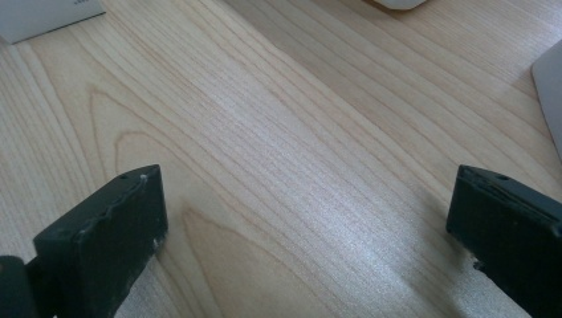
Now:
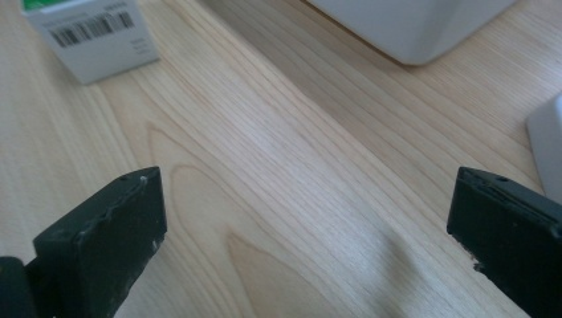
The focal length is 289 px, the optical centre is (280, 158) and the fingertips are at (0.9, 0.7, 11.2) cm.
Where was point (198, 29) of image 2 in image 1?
out of view
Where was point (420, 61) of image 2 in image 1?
[408, 6]
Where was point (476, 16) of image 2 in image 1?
out of view
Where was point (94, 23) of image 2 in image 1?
out of view
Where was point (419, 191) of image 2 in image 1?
[411, 150]
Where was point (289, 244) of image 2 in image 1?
[258, 218]
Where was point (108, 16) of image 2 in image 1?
out of view
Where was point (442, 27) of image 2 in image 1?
out of view
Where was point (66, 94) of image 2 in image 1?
out of view
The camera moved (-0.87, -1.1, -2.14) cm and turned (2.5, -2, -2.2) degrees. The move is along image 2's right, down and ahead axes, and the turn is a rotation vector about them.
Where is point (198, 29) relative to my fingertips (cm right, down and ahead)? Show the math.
In image 1: out of view, so can't triangulate
Depth by eye ≈ 18.6 cm
Right of the camera = (x - centre x) · depth / focal length = (198 - 280) · 18.6 / 289 = -5.3 cm
Down from the camera = (y - centre y) · depth / focal length = (29 - 158) · 18.6 / 289 = -8.3 cm
Offset = (right, down, depth) - fingertips = (-5.3, -8.3, 18.6) - (0.9, 0.7, 11.2) = (-6.2, -9.0, 7.4) cm
Would the fingertips close on that exact spot? no
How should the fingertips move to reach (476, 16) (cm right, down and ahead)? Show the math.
In image 1: out of view, so can't triangulate
Depth by eye ≈ 15.1 cm
Right of the camera ≈ 10.4 cm
Down from the camera ≈ -7.5 cm
Offset = (right, down, depth) - fingertips = (10.4, -7.5, 15.1) - (0.9, 0.7, 11.2) = (9.5, -8.2, 3.9) cm
Would the fingertips close on that exact spot? no
